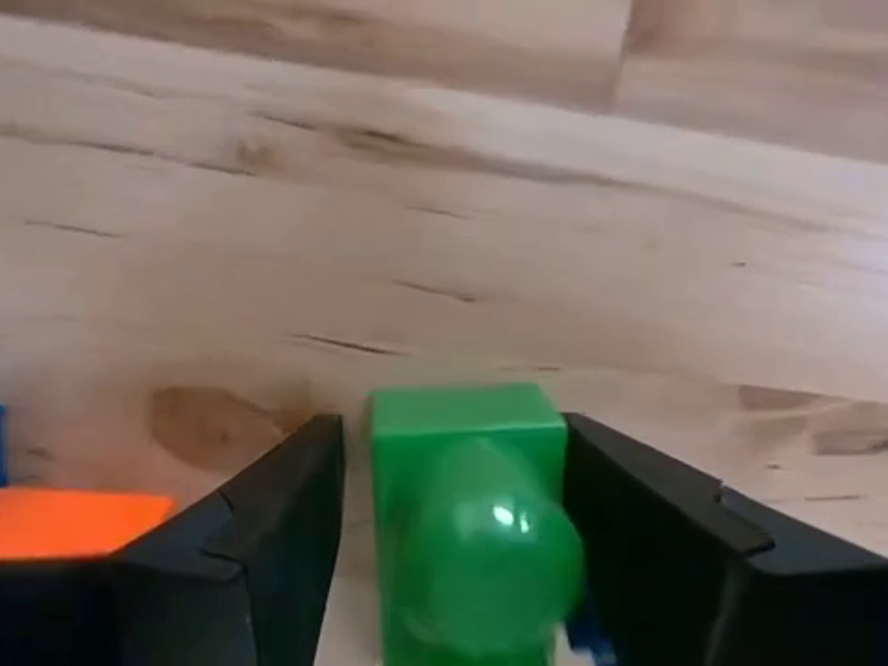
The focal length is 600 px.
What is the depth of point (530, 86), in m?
0.100
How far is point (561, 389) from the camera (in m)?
0.115
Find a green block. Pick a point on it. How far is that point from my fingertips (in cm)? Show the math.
Where the fingertips would meet: at (459, 437), depth ≈ 10.9 cm
Green block: at (468, 509), depth ≈ 7.8 cm
Forward = object depth - fingertip depth = 7.8 - 10.9 = -3.1 cm
Right of the fingertips ≈ -0.2 cm
Down from the fingertips ≈ 0.4 cm
Total distance = sqrt(forward^2 + right^2 + down^2) = sqrt((-3.1)^2 + (-0.2)^2 + 0.4^2) = 3.1 cm
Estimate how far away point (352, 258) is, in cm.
10.5
